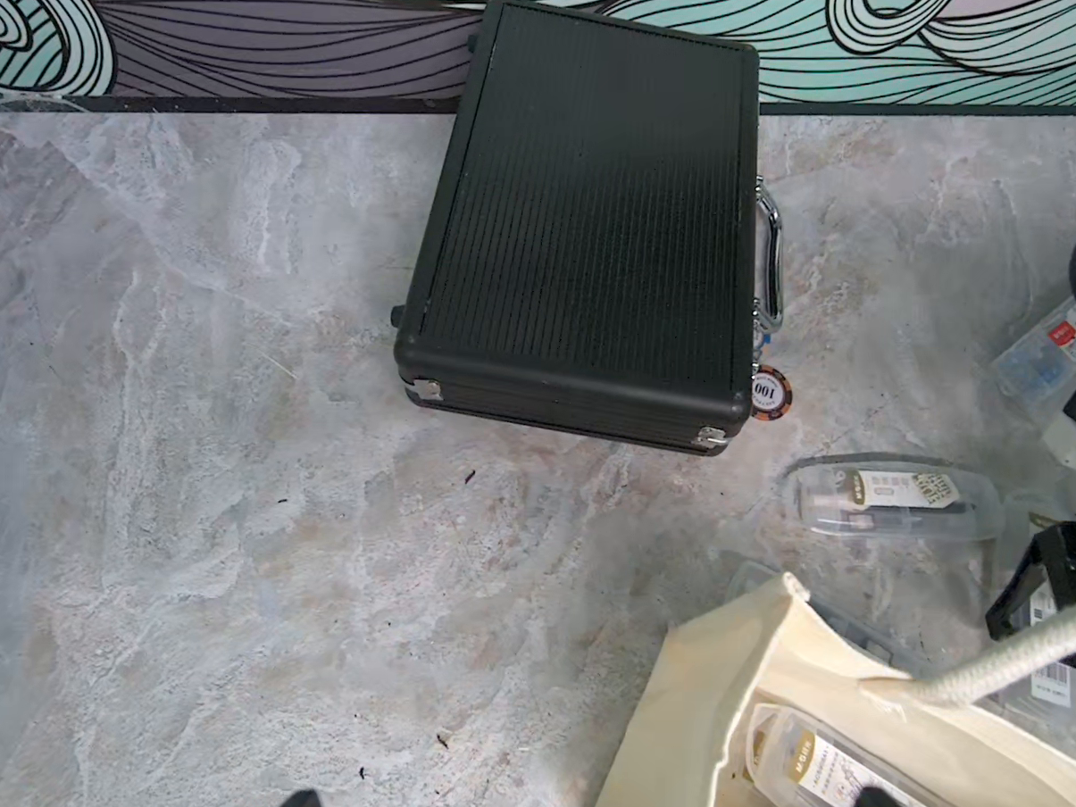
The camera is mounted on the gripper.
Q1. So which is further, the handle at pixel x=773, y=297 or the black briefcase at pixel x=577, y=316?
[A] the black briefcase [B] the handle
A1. B

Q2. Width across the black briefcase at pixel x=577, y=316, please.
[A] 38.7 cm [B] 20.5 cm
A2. B

